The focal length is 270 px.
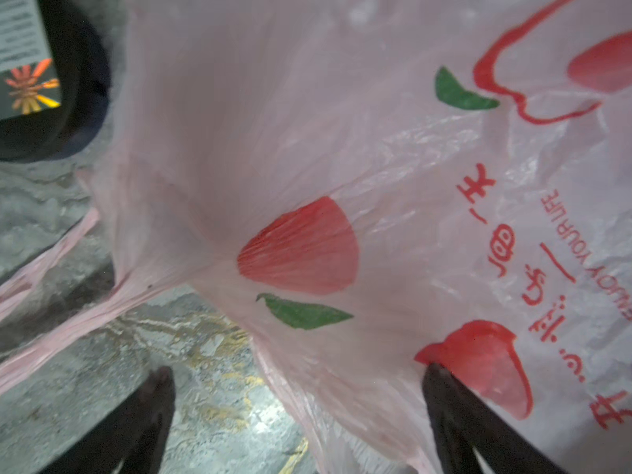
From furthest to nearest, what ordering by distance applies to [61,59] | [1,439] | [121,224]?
[1,439] → [121,224] → [61,59]

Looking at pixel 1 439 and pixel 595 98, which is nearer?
pixel 595 98

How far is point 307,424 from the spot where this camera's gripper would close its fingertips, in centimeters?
7.7

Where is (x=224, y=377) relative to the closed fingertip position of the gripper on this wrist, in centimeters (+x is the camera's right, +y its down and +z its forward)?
(-4.7, 2.8, 5.6)

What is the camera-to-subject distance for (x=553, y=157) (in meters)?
0.13

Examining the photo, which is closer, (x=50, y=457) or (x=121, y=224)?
(x=121, y=224)

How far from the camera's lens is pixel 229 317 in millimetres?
145

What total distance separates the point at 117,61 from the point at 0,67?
0.04 m

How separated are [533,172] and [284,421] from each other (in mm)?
179

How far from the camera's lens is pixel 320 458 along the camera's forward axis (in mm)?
155

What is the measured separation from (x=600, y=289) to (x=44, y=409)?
0.32m

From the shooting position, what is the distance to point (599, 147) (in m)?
0.13

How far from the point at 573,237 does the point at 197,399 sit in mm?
214

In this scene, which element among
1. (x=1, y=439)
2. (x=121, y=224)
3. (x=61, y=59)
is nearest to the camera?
(x=61, y=59)

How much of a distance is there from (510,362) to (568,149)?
102mm

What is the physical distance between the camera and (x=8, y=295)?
0.470 feet

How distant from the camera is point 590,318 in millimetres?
141

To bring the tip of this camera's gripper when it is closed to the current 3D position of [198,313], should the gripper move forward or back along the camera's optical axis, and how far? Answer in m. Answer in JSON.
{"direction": "forward", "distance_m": 0.050}

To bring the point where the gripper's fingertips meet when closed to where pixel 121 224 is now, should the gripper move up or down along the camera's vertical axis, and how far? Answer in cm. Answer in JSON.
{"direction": "up", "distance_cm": 5.5}

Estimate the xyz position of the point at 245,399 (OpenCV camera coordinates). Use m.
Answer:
(-0.041, 0.088, 0.154)

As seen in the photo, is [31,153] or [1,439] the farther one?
[1,439]

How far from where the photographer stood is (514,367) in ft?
0.48

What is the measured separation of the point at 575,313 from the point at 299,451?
16.3 centimetres

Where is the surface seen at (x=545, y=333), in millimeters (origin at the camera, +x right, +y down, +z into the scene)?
(116, 46, 143)

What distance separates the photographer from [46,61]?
10.6 centimetres

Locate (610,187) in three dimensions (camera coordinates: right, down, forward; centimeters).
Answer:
(13.6, -2.2, 13.0)

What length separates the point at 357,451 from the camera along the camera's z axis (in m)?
0.15
